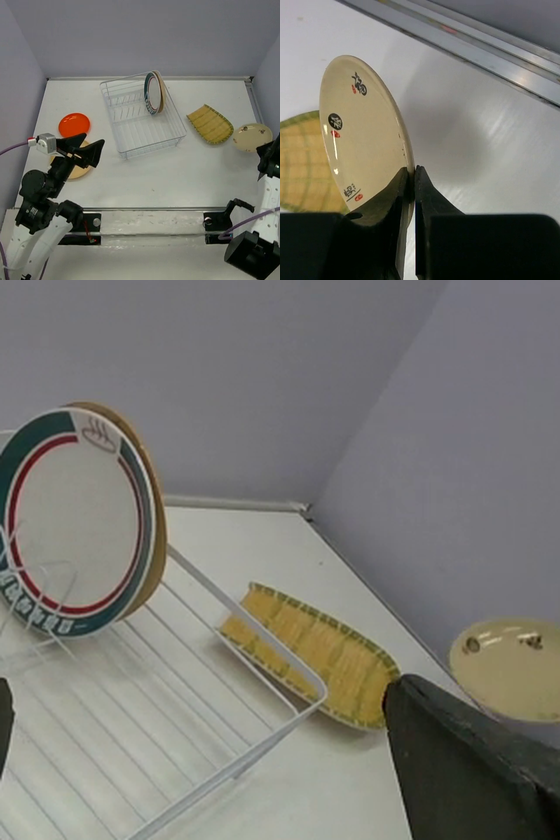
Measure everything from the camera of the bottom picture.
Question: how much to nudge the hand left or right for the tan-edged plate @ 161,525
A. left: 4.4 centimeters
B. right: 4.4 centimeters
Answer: A

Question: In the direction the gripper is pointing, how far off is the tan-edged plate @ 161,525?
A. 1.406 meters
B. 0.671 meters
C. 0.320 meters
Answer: C

